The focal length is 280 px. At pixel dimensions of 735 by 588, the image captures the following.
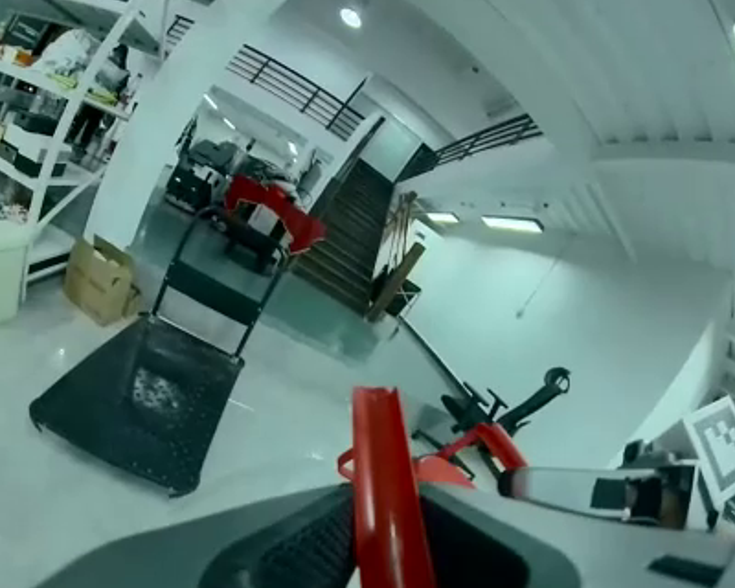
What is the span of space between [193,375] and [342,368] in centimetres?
106.4

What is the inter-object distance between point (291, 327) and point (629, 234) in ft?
10.380

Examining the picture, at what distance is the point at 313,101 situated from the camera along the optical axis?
671.6cm

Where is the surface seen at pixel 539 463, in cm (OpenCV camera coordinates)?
(155.8, 148.2, 192.2)

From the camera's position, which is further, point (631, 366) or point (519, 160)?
point (519, 160)

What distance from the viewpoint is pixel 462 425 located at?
1.678 m

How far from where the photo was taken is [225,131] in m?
7.001

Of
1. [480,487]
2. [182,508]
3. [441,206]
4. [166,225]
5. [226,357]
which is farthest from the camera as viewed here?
[441,206]

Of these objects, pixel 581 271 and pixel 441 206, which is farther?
pixel 441 206

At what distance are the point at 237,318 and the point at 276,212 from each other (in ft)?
4.377

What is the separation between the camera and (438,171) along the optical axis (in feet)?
16.134

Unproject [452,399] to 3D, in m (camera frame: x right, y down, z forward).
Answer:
(0.615, 0.748, 1.828)

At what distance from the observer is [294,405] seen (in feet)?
5.401

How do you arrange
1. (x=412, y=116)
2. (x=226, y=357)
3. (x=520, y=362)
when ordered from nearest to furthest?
(x=226, y=357) < (x=520, y=362) < (x=412, y=116)

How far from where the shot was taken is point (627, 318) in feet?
6.478

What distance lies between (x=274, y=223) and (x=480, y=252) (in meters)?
3.333

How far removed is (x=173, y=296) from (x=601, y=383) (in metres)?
3.418

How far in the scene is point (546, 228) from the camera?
3.559 m

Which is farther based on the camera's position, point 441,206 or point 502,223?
point 441,206

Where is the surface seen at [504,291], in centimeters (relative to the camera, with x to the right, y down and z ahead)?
(191.2, -8.6, 366.6)

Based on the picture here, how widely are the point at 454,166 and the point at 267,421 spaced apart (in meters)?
4.493

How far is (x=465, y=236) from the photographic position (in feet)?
17.633

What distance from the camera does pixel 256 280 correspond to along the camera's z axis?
258.8 cm
